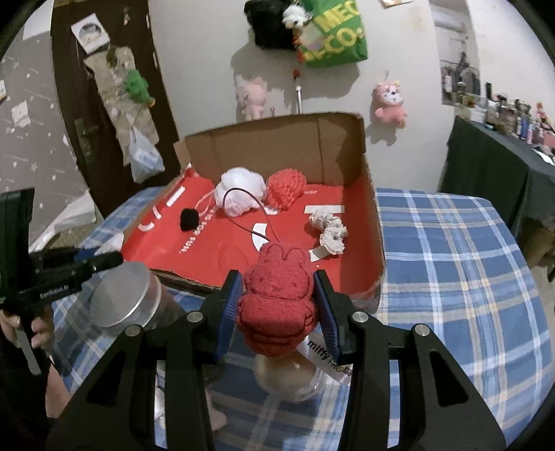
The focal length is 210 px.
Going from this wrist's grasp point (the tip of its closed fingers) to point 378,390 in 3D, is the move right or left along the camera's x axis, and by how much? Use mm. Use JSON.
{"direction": "right", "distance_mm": 27}

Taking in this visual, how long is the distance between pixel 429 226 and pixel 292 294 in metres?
0.277

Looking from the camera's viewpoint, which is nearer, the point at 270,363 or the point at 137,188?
the point at 270,363

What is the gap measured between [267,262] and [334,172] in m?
0.299

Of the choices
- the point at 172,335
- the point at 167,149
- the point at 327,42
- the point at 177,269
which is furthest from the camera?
the point at 167,149

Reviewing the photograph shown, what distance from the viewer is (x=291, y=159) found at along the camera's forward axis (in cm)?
38.0

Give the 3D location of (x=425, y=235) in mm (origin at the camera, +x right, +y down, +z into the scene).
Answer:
(212, 20, 250)

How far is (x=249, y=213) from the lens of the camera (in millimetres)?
363

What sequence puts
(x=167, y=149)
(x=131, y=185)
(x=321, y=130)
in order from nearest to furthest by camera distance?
(x=321, y=130), (x=131, y=185), (x=167, y=149)

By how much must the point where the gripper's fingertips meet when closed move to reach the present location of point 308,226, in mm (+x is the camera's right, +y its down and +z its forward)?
(48, -29, 184)

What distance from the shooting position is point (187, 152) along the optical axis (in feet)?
1.383

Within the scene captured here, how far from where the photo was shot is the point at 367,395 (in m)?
0.039

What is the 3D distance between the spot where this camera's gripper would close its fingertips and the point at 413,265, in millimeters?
190

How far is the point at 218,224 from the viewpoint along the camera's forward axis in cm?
35.7

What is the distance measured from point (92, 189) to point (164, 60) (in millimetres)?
1009

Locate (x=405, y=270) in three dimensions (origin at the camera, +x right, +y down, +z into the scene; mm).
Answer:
(155, 58, 217)

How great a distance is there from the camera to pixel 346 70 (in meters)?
0.864

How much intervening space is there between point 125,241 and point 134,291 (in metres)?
0.233

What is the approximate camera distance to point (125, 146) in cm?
94.6

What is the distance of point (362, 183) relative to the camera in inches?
12.84

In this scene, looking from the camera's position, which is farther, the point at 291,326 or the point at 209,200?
the point at 209,200

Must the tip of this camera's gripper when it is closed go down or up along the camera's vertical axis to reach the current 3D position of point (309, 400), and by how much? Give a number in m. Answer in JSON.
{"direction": "down", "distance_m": 0.115}

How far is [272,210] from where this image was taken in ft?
1.191

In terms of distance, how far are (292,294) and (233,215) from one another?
27.6 centimetres

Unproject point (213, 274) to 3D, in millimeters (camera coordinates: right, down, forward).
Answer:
(-81, 69, 266)

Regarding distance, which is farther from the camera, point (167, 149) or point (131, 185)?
point (167, 149)

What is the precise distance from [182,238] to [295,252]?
281 mm
